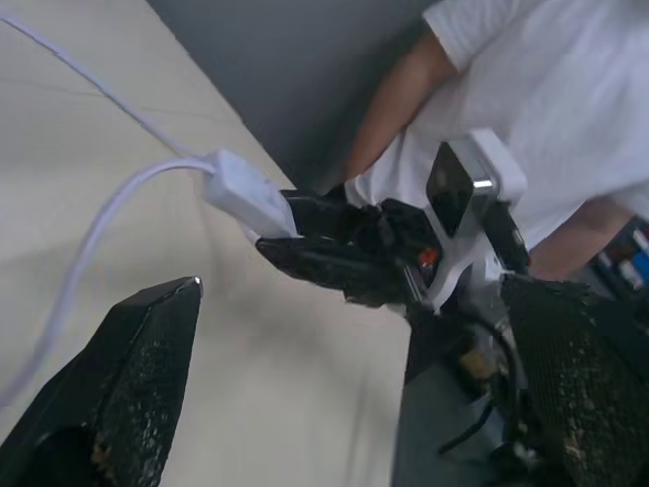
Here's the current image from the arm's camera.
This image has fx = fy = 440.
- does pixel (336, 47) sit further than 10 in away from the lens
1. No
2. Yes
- 2. Yes
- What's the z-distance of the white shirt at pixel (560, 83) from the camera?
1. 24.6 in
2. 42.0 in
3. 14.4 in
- 1. 24.6 in
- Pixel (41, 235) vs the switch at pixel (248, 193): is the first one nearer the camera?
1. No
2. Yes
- 1. No
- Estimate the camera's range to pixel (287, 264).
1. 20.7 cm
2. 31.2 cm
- 1. 20.7 cm
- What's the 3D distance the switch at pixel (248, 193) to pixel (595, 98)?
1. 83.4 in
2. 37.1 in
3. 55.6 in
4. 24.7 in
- 4. 24.7 in
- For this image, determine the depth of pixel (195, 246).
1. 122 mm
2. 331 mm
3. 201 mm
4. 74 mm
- 2. 331 mm
